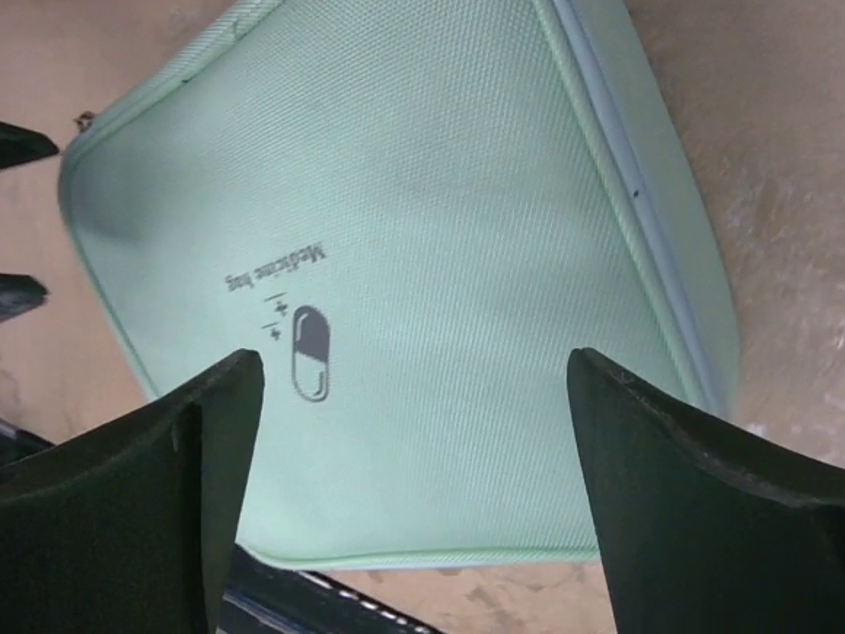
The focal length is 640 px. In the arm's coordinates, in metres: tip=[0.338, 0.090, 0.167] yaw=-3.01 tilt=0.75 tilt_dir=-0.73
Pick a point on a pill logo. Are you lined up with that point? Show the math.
Pill logo: at (312, 331)
Spot straight below the gripper: (502, 295)
Offset right in the picture: about -0.074 m
Offset up in the picture: about -0.027 m
Picture right, in the arm's axes = (cos(yaw), sin(yaw)) = (cos(-3.01), sin(-3.01)) = (-0.991, -0.131)
Picture up, in the arm's axes = (-sin(yaw), cos(yaw)) = (0.131, -0.991)
Move = offset right * picture right + offset up * picture up = -0.074 * (-0.991, -0.131) + (-0.027) * (0.131, -0.991) = (0.070, 0.036) m
New position = tip + move = (0.338, 0.090) + (0.070, 0.036) = (0.408, 0.126) m
Length of the move = sqrt(0.070^2 + 0.036^2) = 0.079 m
Lined up (within 0.02 m)? 0.079 >= 0.02, so no
